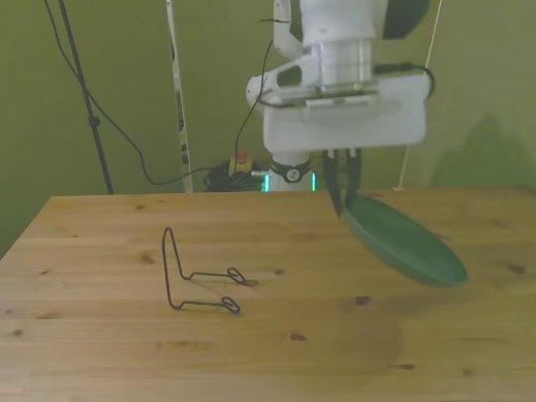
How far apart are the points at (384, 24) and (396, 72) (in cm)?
8.7
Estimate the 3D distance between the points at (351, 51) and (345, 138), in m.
0.104
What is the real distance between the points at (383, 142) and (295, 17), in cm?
19.1
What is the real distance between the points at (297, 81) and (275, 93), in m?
0.031
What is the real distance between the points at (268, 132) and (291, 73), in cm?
7.9
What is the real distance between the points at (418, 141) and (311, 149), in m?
0.128
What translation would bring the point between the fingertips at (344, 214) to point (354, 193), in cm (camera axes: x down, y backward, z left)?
-2.7, 2.5, -0.7
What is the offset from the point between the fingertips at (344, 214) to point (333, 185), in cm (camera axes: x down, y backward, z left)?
-3.8, 2.1, 2.1
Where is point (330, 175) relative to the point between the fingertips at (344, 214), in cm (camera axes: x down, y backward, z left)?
-5.2, 2.6, 2.5
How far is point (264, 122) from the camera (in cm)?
52.0
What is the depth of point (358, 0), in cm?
43.3
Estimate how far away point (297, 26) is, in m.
0.507
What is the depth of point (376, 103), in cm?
48.3
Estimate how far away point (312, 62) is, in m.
0.465
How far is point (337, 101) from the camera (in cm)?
47.9
